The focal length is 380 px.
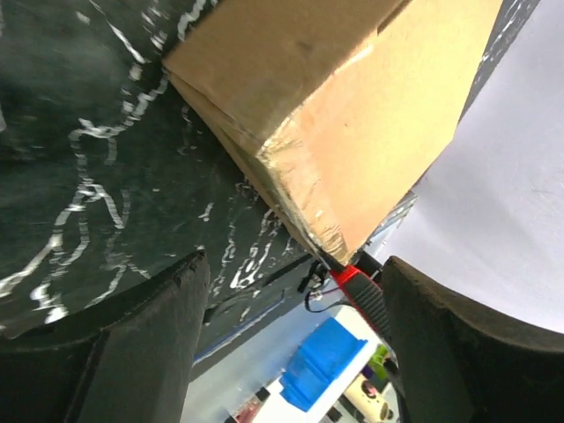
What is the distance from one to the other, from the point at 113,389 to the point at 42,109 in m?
0.104

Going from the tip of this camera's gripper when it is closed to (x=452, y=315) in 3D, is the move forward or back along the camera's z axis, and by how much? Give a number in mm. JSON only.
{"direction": "back", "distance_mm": 65}

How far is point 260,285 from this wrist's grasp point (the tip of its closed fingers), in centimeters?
28.8

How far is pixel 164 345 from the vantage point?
105 millimetres

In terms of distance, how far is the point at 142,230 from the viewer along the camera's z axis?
217 millimetres

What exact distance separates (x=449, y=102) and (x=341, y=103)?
0.166m

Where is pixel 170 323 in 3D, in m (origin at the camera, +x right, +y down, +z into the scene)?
(-0.031, 0.032, 0.109)

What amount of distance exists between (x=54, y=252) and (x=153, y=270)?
77 millimetres

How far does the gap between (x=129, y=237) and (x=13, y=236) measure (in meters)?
0.060

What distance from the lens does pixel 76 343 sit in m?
0.065

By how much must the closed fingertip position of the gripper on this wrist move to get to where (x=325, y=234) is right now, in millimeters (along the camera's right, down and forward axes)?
(21, -5, 75)

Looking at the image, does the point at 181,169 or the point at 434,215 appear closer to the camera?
the point at 181,169

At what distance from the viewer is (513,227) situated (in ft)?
2.307

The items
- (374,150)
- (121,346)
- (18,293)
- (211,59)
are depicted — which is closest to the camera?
(121,346)

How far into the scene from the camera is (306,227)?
0.667 ft

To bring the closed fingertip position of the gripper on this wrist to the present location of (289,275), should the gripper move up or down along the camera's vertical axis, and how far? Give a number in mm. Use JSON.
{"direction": "down", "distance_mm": 63}

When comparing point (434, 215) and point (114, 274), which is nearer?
point (114, 274)

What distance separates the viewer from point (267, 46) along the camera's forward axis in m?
0.142

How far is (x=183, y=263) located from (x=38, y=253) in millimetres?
87

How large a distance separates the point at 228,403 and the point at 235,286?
45.8 centimetres

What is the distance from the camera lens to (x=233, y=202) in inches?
10.66

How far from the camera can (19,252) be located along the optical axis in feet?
0.544

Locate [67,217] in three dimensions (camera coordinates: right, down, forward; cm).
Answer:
(-9.5, 0.3, 17.2)

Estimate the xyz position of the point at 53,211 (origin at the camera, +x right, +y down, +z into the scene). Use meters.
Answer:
(-0.097, 0.000, 0.165)

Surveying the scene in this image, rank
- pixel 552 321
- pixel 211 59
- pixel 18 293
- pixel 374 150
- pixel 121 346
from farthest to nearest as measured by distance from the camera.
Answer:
pixel 552 321 > pixel 374 150 > pixel 18 293 > pixel 211 59 > pixel 121 346

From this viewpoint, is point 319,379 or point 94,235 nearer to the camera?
point 94,235

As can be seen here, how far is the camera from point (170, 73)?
0.501 ft
